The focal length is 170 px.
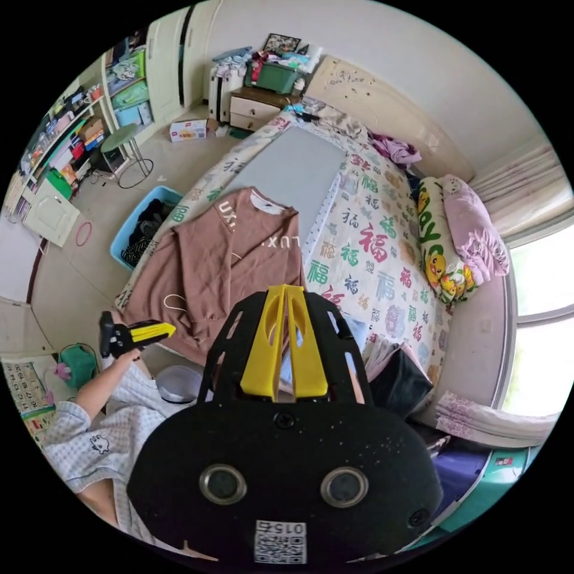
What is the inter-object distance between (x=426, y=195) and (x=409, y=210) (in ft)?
0.632

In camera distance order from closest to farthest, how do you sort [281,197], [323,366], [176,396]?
[323,366] < [176,396] < [281,197]

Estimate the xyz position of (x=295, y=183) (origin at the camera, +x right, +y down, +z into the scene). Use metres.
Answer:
(0.034, -0.524, 0.719)

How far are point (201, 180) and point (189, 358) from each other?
2.414ft

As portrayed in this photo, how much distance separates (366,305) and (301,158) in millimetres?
848

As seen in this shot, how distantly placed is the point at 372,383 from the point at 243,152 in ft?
4.041

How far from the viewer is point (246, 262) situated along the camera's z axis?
0.578 meters

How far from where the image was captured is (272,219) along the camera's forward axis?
638 millimetres

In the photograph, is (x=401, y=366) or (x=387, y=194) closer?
(x=401, y=366)

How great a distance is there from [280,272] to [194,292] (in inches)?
12.08

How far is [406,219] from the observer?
93.5cm

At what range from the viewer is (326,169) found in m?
0.801

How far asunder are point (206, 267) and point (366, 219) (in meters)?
0.817

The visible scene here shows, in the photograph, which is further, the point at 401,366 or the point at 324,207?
the point at 324,207

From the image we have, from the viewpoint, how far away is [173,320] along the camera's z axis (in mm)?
471

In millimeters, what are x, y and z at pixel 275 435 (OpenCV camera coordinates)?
(-4, 44, 40)

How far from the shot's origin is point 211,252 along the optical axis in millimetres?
548

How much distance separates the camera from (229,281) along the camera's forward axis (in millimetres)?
552

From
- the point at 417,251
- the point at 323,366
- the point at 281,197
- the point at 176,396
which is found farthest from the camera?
the point at 417,251

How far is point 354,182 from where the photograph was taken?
84.9 cm

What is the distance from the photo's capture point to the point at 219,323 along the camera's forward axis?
51.7cm

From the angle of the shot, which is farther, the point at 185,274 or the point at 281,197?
the point at 281,197

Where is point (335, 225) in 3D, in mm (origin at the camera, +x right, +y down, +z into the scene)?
(218, -309, 737)
